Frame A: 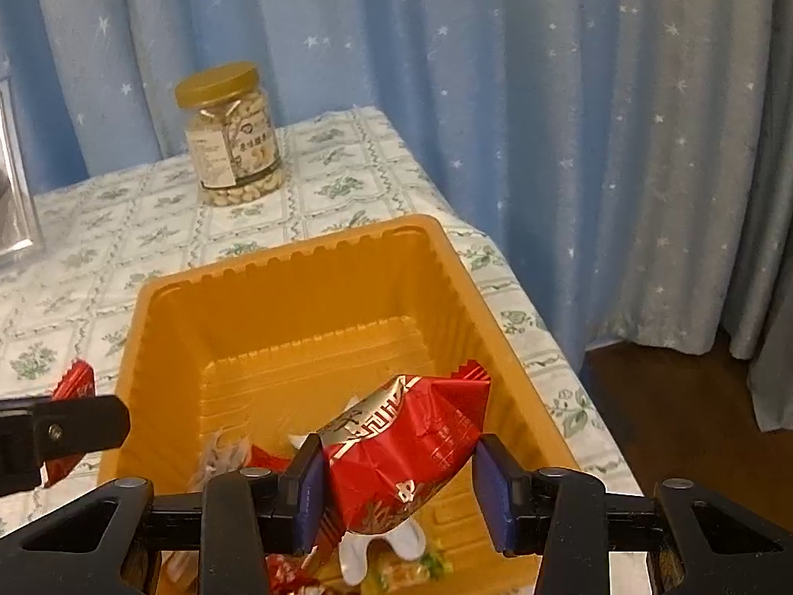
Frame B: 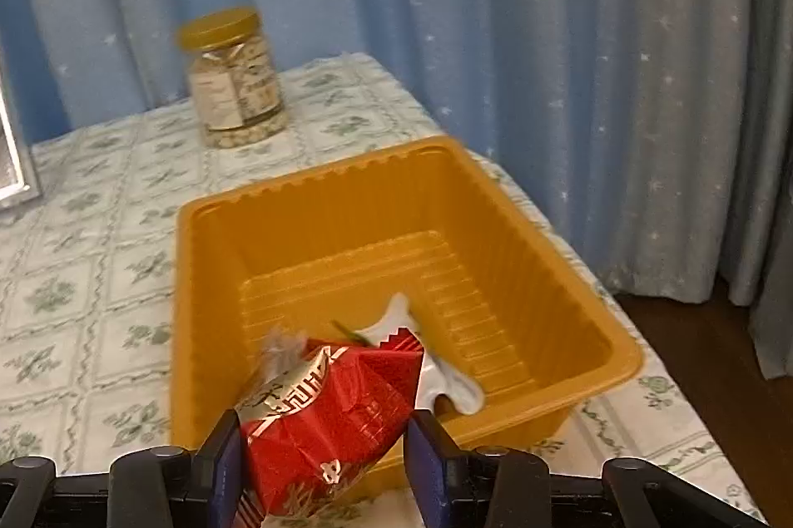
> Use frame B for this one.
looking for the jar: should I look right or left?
left
